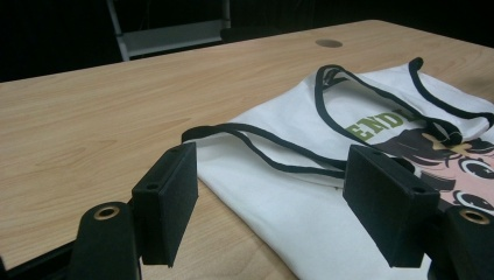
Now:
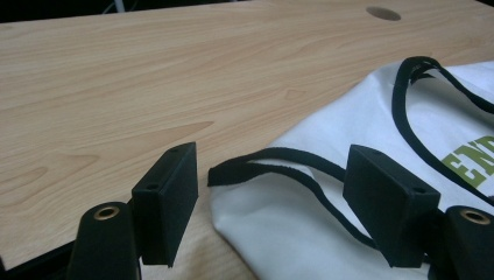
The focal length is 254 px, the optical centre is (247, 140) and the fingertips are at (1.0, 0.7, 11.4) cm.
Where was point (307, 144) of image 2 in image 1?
[247, 121]
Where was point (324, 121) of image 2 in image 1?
[262, 110]
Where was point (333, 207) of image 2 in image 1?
[262, 153]
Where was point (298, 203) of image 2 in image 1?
[239, 151]
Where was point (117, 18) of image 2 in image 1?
[126, 64]
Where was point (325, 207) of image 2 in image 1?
[256, 153]
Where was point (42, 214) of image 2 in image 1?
[84, 168]
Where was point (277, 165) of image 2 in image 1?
[226, 129]
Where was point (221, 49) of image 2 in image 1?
[200, 77]
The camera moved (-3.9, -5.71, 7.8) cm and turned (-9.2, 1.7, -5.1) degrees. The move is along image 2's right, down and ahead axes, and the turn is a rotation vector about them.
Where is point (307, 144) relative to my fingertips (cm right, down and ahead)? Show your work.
Match in image 1: (247, 121)
Lens distortion: small
With the camera's turn undone = (247, 121) rotated by (9.2, -1.7, 5.1) degrees = (243, 79)
Disparity in y = 79 - 144 = -65 px
Pixels from centre = 79 - 140 = -61 px
Depth = (focal length * move down - pixels from centre * move ahead) / disparity = (254 * (-5.71) - (-61) * 7.8) / (-65) = (-1450.34 - (-475.8)) / (-65) = -974.54 / (-65) = 15.0 cm
Right of the camera = (x - centre x) * depth / focal length = (307 - 247) * 15.0 / 254 = 3.5 cm
Down from the camera = (y - centre y) * depth / focal length = (144 - 140) * 15.0 / 254 = 0.2 cm
From the fingertips = (right, down, depth) - fingertips = (3.5, 0.2, 15.0) - (1.0, 0.7, 11.4) = (2.5, -0.5, 3.6) cm
Would the fingertips close on that exact spot? no
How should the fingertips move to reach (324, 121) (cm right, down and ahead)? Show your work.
Match in image 1: (262, 110)
Lens distortion: small
With the camera's turn undone = (262, 110) rotated by (9.2, -1.7, 5.1) degrees = (259, 69)
Disparity in x = 259 - 324 = -65 px
Pixels from centre = 259 - 247 = 12 px
Depth = (focal length * move right - pixels from centre * move ahead) / disparity = (254 * (-3.9) - 12 * 7.8) / (-65) = (-990.6 - 93.6) / (-65) = -1084.2 / (-65) = 16.7 cm
Right of the camera = (x - centre x) * depth / focal length = (324 - 247) * 16.7 / 254 = 5.1 cm
Down from the camera = (y - centre y) * depth / focal length = (121 - 140) * 16.7 / 254 = -1.2 cm
From the fingertips = (right, down, depth) - fingertips = (5.1, -1.2, 16.7) - (1.0, 0.7, 11.4) = (4.1, -1.9, 5.3) cm
Would the fingertips close on that exact spot? no
